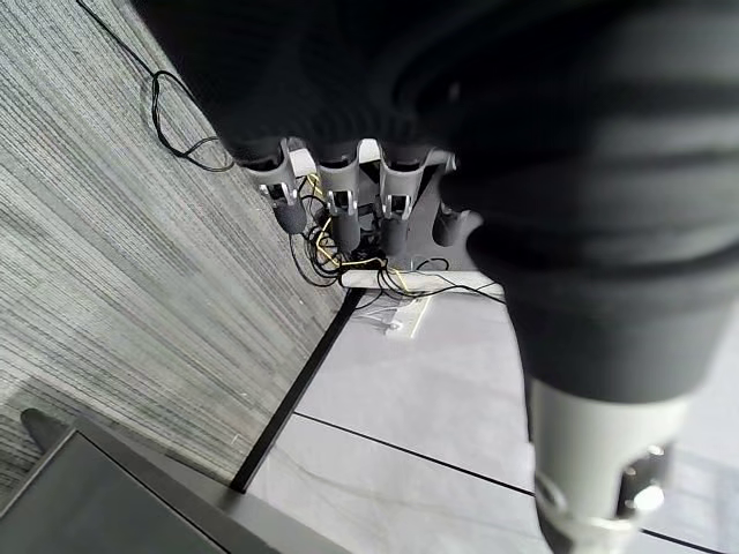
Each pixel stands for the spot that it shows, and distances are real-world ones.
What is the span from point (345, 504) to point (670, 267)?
29.58 inches

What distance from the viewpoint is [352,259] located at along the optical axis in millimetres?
995

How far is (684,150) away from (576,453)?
2.11 inches

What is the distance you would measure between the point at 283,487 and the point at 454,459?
1.186ft

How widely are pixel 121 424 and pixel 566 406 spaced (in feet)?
2.479

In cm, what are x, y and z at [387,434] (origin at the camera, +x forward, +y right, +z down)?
(73.6, 2.4, 27.9)

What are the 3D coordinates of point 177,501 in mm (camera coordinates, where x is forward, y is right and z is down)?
(298, -164, 168)

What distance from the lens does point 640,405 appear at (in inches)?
2.22

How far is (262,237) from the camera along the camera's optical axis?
820mm

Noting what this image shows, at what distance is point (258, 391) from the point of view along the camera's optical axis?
0.859m

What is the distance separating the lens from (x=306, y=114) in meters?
0.072

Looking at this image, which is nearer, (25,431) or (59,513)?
(59,513)

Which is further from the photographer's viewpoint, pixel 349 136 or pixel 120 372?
pixel 120 372

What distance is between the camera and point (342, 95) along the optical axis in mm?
65

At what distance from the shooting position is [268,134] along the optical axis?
0.080 meters

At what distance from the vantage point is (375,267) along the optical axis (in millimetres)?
972

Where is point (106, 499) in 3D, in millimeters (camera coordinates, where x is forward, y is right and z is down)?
(322, -241, 180)

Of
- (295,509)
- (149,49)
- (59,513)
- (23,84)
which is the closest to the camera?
(59,513)

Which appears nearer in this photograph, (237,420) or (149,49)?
(149,49)

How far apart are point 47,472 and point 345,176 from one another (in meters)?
0.467

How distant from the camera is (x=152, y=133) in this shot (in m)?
0.608

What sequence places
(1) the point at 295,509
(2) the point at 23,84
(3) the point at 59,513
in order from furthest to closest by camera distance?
(1) the point at 295,509
(2) the point at 23,84
(3) the point at 59,513

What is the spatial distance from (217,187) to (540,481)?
77.3 centimetres
